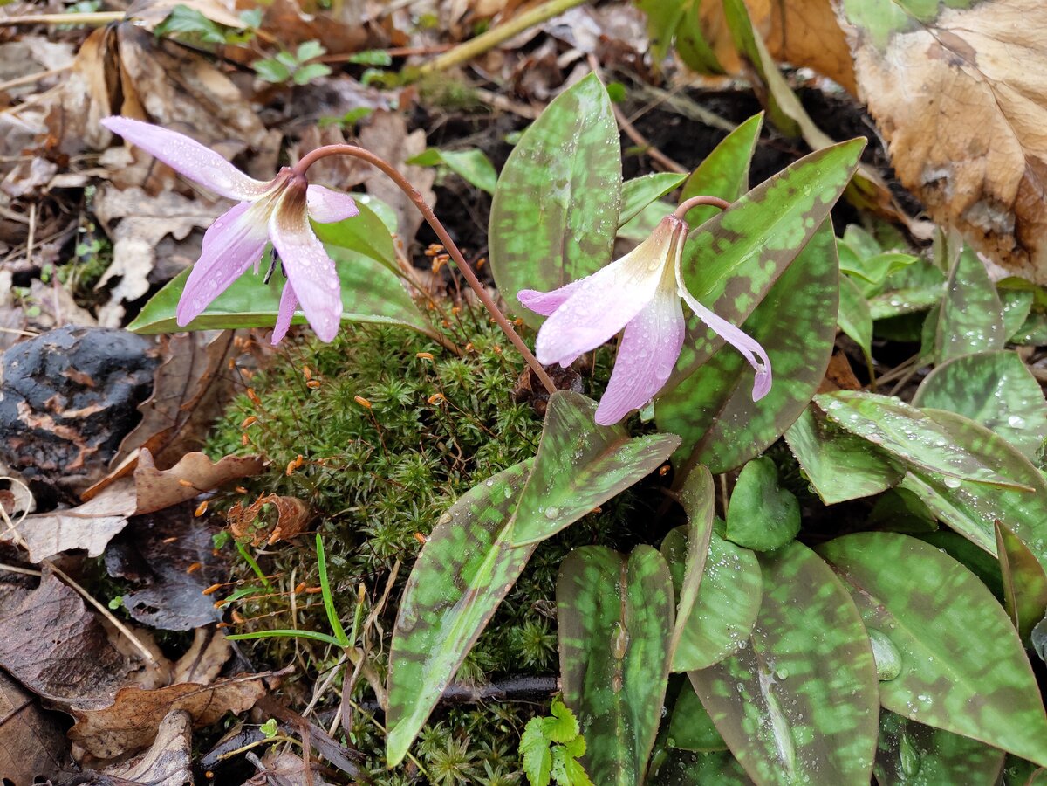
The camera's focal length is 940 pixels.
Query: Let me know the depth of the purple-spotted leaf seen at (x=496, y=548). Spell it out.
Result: Twenty centimetres.
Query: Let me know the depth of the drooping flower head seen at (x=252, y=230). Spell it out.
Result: Nineteen centimetres.
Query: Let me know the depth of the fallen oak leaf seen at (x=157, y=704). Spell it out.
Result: Twenty-three centimetres.
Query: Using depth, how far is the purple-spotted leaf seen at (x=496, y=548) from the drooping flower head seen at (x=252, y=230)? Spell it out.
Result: Eight centimetres.
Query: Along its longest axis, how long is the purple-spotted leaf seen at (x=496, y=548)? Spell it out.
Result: Eight centimetres.
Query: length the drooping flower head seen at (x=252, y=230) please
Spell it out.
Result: Six centimetres.
